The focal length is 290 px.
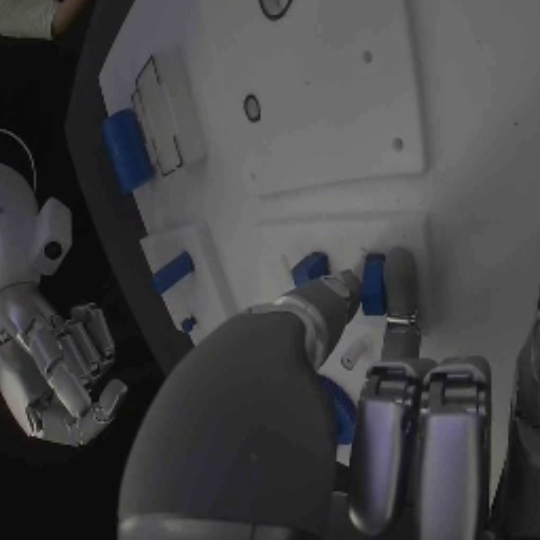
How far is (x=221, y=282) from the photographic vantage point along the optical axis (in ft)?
0.850

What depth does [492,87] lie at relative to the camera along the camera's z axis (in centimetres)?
7.8

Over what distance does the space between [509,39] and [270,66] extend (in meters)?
0.106

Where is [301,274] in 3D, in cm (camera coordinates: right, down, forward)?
(1.6, 0.2, 15.0)

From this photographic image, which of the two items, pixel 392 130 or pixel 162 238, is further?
pixel 162 238

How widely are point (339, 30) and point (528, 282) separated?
0.117 m

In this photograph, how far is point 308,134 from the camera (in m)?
0.135

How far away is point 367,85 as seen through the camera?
10.6cm

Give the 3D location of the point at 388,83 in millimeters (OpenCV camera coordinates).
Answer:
(43, -61, 100)

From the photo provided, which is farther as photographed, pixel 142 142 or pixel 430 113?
pixel 142 142

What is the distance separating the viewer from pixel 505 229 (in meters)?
0.090

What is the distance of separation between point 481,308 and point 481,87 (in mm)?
79

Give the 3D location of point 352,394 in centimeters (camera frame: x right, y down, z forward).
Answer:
(6.1, 7.5, 20.0)

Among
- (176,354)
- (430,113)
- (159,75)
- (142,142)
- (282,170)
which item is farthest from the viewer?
(176,354)

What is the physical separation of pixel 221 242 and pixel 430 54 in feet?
0.619

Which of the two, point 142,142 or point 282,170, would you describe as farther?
point 142,142

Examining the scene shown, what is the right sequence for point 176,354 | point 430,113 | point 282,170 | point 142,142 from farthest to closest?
1. point 176,354
2. point 142,142
3. point 282,170
4. point 430,113

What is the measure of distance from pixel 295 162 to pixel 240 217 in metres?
0.074

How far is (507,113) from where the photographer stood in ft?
0.252

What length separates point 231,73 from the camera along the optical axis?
0.154 meters

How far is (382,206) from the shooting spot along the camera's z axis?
0.129 m

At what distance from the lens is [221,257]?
25.2 centimetres

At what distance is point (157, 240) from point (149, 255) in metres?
0.045
